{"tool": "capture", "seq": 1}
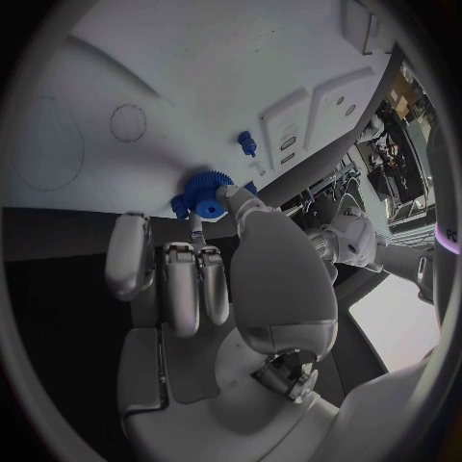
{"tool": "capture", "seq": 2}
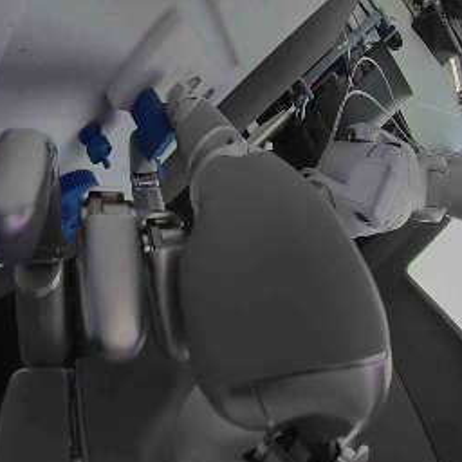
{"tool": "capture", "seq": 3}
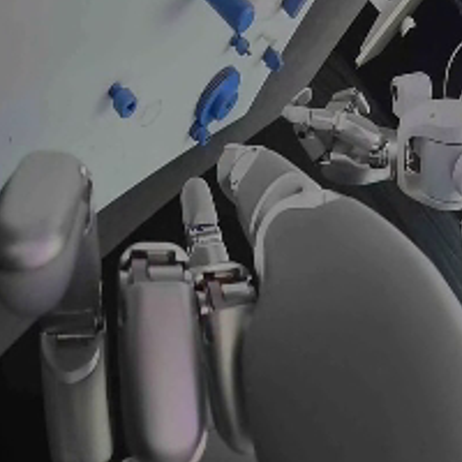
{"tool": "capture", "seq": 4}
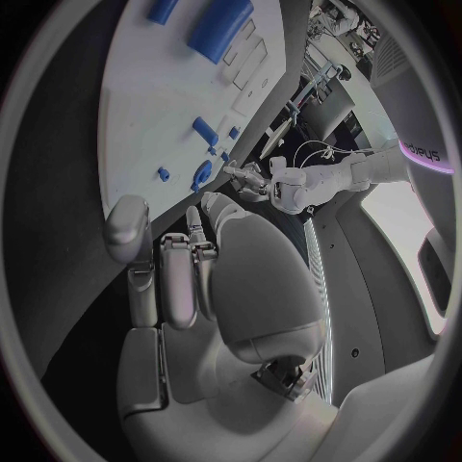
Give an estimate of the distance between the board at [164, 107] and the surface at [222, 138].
Approx. 0.200 meters.
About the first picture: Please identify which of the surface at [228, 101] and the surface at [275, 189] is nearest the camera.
The surface at [228, 101].
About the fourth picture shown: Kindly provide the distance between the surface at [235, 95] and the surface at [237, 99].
Approx. 0.014 meters.
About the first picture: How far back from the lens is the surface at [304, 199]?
Approx. 1.292 meters.
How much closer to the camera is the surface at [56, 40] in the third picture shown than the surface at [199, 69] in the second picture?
0.026 meters.
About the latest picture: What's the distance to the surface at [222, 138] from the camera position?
Approx. 0.276 meters.
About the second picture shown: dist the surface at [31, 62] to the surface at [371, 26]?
Approx. 1.550 meters.
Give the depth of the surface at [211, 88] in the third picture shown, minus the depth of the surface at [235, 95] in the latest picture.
0.117 meters.
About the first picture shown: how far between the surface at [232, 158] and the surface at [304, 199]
Approx. 1.458 meters.
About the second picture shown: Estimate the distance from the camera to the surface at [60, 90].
Approx. 0.075 meters.
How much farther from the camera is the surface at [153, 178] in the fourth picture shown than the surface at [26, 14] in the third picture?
0.064 meters.
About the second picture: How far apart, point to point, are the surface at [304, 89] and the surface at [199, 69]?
Approx. 1.234 meters.
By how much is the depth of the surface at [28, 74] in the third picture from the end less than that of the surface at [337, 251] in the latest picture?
1.409 meters.
